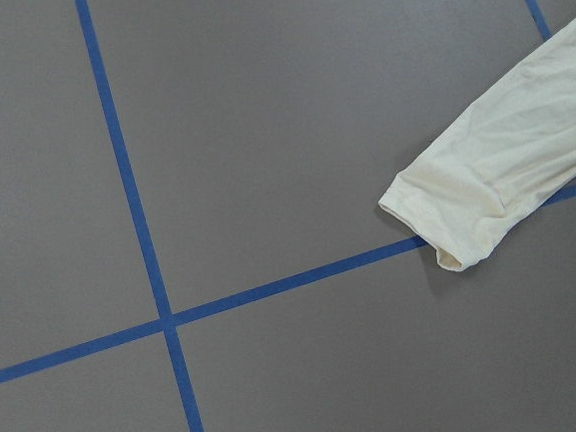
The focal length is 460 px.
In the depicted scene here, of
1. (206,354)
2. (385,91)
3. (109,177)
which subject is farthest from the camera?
(385,91)

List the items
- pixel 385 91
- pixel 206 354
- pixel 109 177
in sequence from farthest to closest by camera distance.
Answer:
pixel 385 91, pixel 109 177, pixel 206 354

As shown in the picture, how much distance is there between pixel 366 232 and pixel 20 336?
0.286 metres

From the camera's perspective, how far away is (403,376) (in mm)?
365

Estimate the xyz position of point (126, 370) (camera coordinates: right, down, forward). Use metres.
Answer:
(-0.125, 0.119, 0.356)

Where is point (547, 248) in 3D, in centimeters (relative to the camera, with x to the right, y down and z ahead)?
(22.0, 2.8, 39.1)

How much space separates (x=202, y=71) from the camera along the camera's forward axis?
410 mm

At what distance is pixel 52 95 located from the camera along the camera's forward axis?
15.73 inches

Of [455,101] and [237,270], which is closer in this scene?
[237,270]

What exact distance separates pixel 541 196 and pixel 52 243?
40.7cm

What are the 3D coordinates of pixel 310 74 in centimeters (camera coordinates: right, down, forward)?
(2.0, -12.6, 41.4)

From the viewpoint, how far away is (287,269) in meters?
0.378

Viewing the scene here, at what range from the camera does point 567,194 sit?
402mm

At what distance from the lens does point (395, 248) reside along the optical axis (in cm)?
38.5

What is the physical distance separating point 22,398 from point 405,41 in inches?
17.14

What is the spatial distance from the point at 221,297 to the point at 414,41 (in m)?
0.286

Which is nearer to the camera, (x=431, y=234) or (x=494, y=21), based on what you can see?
(x=431, y=234)

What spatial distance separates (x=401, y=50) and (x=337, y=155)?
4.61 inches

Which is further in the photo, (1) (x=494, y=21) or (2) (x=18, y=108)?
(1) (x=494, y=21)

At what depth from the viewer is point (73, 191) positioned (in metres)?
0.383

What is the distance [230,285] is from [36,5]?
30.4cm

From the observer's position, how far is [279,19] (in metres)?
0.424

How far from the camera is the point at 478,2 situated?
43.7 cm
